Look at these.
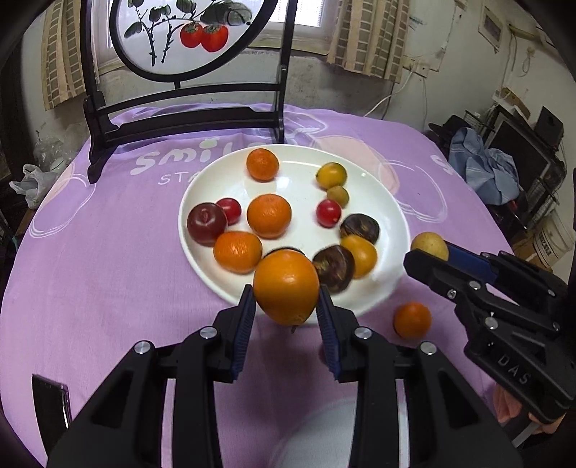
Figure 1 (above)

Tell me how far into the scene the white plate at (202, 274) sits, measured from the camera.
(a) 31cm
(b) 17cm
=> b
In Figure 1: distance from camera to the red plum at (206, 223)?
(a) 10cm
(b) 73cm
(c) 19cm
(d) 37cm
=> c
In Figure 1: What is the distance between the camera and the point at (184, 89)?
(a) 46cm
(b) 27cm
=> b
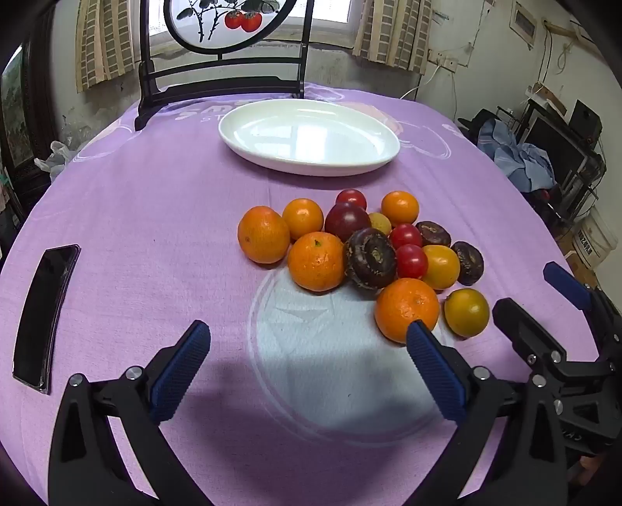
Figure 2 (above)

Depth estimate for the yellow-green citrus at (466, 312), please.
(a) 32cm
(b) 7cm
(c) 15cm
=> c
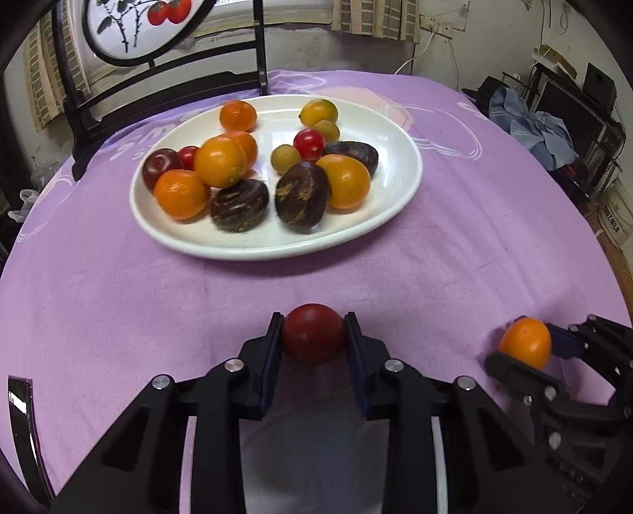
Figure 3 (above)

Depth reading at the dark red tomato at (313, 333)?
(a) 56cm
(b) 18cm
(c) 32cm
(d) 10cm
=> d
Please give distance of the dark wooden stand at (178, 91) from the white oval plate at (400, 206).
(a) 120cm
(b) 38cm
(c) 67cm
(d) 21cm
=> b
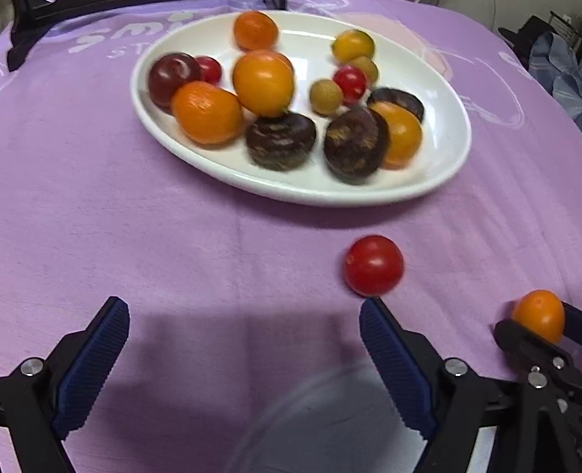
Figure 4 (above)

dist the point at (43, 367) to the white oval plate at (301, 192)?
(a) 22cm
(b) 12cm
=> b
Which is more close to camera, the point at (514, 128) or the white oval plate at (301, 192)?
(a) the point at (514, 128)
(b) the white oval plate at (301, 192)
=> b
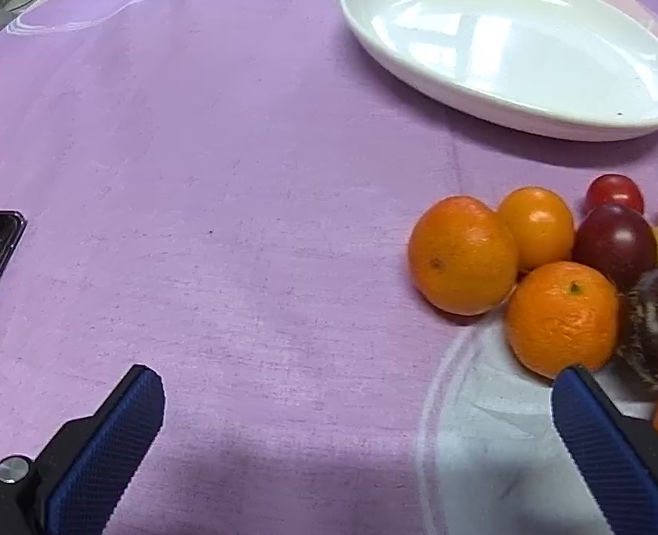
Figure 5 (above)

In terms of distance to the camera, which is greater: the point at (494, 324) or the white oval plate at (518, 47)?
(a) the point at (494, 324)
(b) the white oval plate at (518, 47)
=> b
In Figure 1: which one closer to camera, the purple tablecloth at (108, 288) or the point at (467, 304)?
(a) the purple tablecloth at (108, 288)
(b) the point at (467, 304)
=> b
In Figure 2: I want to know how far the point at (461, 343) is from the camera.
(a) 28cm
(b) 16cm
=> b
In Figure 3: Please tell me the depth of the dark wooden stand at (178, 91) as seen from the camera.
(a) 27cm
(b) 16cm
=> a
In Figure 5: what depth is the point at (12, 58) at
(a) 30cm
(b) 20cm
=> a
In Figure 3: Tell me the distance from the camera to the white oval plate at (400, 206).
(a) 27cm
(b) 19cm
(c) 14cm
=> c
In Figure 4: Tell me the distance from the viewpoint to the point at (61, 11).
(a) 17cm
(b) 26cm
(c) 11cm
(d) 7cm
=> b
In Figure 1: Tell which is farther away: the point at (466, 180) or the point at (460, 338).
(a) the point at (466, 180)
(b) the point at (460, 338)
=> a
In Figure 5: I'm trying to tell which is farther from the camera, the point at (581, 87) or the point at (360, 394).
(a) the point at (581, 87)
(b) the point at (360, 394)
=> a
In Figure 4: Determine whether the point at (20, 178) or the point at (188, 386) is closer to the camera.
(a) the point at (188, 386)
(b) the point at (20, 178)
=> a
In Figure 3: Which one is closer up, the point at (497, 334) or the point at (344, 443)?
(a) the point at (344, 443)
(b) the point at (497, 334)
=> a
